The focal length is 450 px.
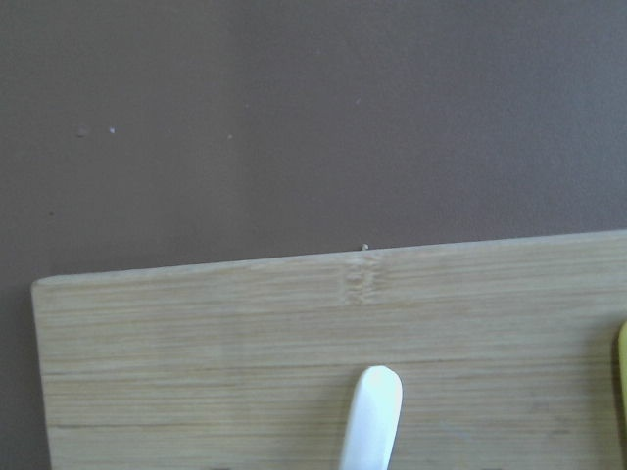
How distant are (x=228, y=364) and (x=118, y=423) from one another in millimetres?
56

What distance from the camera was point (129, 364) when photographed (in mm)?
188

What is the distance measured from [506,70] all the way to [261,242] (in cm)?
12.0

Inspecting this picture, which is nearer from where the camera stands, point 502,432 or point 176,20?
point 502,432

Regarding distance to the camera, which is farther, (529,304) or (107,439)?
(107,439)

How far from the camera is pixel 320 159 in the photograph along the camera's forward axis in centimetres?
18.9

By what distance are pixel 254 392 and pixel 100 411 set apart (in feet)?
0.225

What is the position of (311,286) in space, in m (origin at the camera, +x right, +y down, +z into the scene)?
(-0.001, 0.020, 0.175)

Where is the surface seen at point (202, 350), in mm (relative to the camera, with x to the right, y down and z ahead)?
(-45, 47, 183)

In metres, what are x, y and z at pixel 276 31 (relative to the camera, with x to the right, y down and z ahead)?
(-0.016, -0.085, 0.190)

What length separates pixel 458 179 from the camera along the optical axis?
7.09 inches

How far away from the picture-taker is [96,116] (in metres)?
0.205

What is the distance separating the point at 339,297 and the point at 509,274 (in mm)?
62

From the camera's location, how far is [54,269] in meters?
0.212

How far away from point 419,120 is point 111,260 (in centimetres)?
14.9

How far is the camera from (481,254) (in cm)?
16.5

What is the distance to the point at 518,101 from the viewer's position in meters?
0.175

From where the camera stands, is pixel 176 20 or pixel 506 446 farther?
pixel 176 20

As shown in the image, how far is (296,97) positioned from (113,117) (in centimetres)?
8.4

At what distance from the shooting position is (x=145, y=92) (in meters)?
0.201

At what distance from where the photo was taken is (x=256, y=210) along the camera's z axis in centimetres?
19.5
